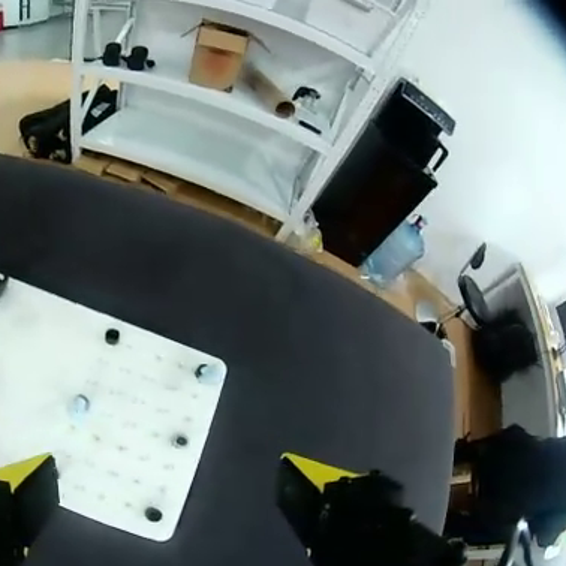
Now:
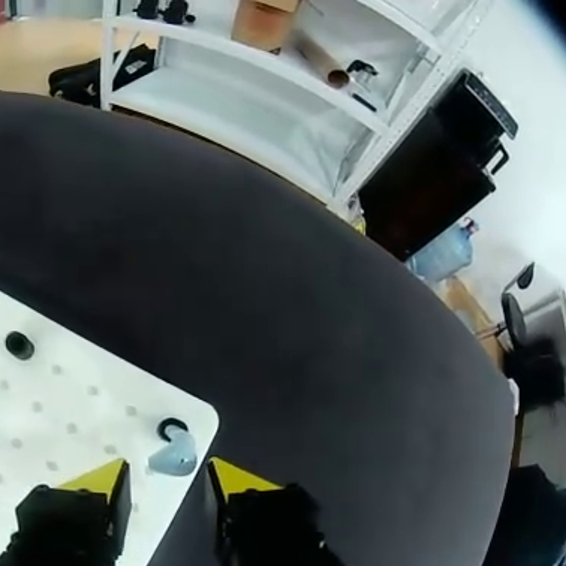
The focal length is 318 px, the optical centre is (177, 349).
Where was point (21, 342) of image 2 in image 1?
[115, 335]
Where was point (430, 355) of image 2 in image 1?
[360, 326]
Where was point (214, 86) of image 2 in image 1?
[173, 122]
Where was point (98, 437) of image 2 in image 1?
[164, 383]
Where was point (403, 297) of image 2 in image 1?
[334, 290]
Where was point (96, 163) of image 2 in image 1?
[127, 225]
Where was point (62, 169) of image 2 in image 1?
[105, 229]
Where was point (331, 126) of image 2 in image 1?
[282, 150]
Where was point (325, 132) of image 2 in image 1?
[278, 155]
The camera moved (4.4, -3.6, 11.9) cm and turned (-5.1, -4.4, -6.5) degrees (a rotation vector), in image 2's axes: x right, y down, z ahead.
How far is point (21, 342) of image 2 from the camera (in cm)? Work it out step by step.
Match in image 1: (115, 335)
Lens distortion: too large to triangulate
Depth ≈ 13.3 cm
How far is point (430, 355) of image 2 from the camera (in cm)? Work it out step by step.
Match in image 1: (360, 326)
Lens distortion: too large to triangulate
Depth ≈ 19.7 cm
